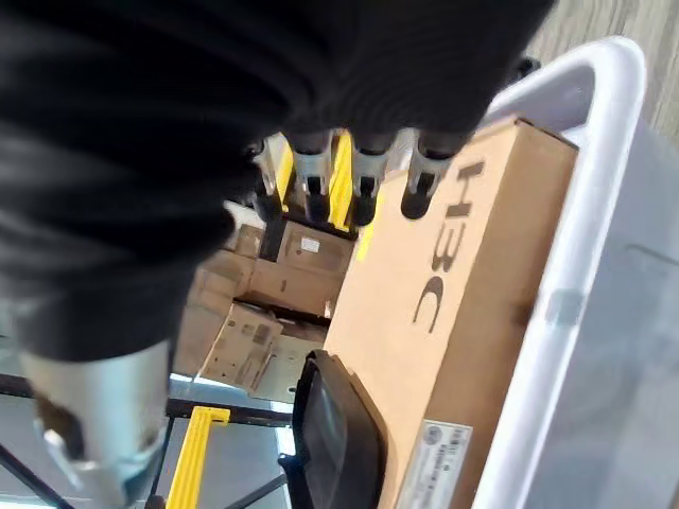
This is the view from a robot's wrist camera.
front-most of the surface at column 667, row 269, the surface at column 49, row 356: surface at column 49, row 356
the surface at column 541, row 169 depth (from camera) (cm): 25.7
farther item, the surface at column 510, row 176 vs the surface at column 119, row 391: surface at column 510, row 176
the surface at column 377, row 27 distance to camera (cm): 5.7
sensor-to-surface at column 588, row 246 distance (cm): 25.0
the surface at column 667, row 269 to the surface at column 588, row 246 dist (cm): 9.5
